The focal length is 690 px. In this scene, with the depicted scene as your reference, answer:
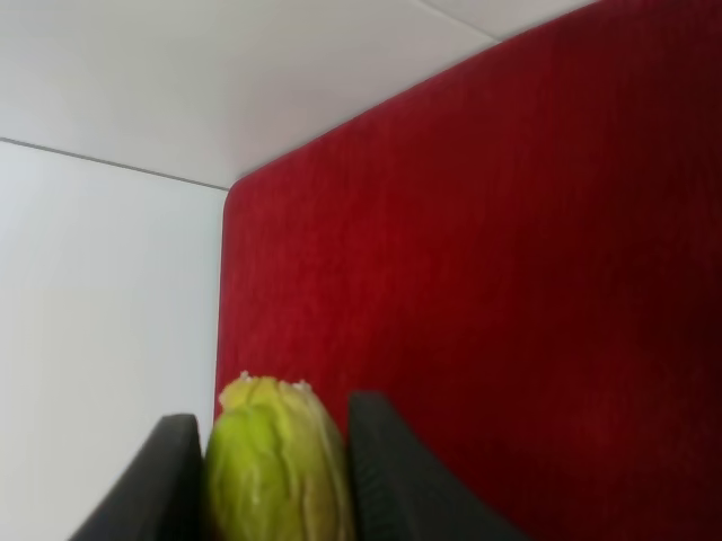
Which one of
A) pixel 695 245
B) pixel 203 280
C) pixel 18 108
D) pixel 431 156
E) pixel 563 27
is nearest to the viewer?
pixel 695 245

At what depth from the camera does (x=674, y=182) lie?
11.50 inches

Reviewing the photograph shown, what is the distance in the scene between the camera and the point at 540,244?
1.117 ft

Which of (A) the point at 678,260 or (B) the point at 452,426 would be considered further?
(B) the point at 452,426

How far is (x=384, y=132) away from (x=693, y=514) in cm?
27.4

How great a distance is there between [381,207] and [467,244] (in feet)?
0.252

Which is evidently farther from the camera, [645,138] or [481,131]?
[481,131]

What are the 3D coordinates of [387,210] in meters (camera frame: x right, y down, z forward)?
(0.013, -0.046, 0.428)

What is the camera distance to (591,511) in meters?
0.307

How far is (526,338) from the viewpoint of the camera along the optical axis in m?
0.342

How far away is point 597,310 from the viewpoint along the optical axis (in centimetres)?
31.4

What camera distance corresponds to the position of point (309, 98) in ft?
1.499

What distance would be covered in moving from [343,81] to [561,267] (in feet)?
0.622

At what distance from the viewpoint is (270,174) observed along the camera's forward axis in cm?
53.7

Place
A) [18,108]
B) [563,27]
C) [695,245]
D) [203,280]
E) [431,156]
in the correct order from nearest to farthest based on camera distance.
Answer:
1. [695,245]
2. [563,27]
3. [431,156]
4. [18,108]
5. [203,280]

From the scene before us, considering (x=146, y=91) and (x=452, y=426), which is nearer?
(x=452, y=426)

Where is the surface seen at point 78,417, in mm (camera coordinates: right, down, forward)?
(-227, 106, 550)

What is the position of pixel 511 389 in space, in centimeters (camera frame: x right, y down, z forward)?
(7.2, 5.3, 34.6)

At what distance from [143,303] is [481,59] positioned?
1.144ft

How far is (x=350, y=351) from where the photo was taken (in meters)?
0.444

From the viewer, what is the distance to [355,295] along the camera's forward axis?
444mm

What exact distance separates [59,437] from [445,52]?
40.7 centimetres

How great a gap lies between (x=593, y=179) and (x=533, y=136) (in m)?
0.044
